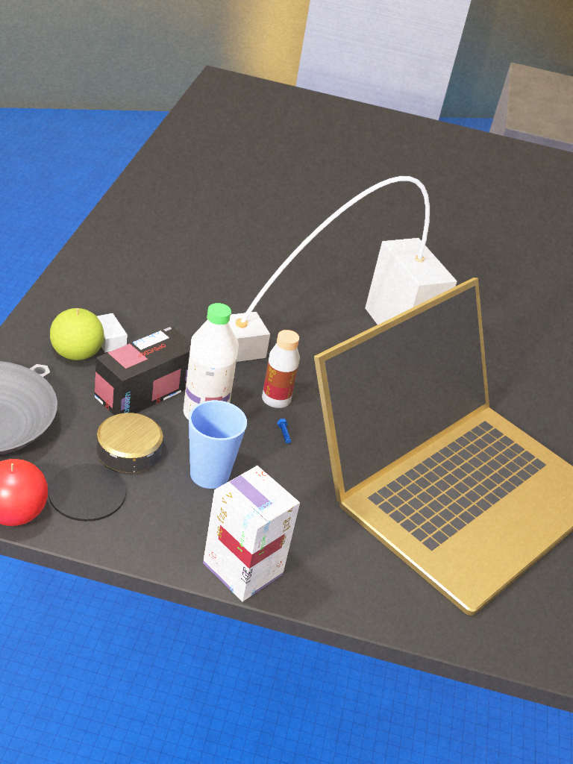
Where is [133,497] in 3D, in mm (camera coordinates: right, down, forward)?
(-193, 146, 1211)

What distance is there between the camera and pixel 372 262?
1.733 m

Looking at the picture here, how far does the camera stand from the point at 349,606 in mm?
1133

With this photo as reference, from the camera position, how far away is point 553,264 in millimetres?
1829

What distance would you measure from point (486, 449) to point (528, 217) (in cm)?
76.5

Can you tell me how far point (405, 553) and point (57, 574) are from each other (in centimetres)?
115.7

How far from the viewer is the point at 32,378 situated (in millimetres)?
1303

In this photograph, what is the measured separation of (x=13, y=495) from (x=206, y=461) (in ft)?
0.785

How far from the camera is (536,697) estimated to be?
109.7cm

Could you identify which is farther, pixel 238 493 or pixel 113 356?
pixel 113 356

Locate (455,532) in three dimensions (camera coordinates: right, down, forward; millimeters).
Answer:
(217, 193, 1233)

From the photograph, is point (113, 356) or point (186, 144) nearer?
point (113, 356)

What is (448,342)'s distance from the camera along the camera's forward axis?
1.347 m

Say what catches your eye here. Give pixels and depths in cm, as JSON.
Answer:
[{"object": "bolt", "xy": [283, 426], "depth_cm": 134.2}, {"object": "can", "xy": [129, 442], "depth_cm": 123.4}]

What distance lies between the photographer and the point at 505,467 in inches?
52.97

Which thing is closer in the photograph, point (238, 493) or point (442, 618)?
point (238, 493)

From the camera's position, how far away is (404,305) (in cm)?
149.3

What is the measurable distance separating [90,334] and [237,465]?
287mm
